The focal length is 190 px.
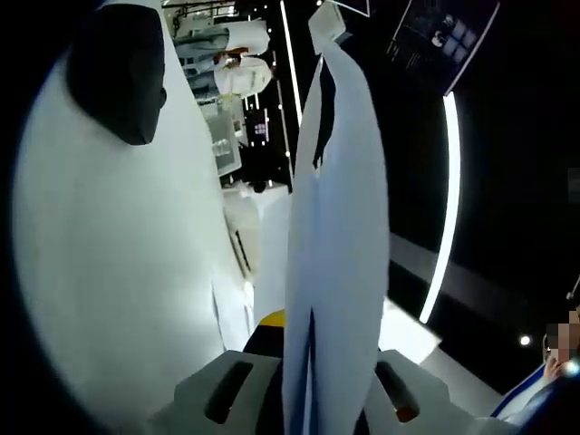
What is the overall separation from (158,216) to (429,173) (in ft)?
7.977

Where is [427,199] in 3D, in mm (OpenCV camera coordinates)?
(1512, -236, 2012)

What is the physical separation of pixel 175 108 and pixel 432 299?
2.619m

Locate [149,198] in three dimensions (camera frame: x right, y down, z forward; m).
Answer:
(-0.116, -0.015, 0.108)

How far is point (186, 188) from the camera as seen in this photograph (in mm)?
228

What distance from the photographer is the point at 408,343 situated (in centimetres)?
192.5

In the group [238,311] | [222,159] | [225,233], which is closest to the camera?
[238,311]

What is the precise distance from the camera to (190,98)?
1.059 feet

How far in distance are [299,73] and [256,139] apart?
204.6 cm

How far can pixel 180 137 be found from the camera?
227 millimetres

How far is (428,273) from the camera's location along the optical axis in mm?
2197

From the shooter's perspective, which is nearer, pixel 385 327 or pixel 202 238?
pixel 202 238

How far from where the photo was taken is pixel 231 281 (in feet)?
1.356

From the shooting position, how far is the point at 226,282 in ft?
1.100

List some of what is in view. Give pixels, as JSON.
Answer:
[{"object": "white table", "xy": [109, 272]}]

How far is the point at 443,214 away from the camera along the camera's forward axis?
182.6 cm

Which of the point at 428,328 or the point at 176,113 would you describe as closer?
the point at 176,113

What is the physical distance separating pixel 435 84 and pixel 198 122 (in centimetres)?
80.4
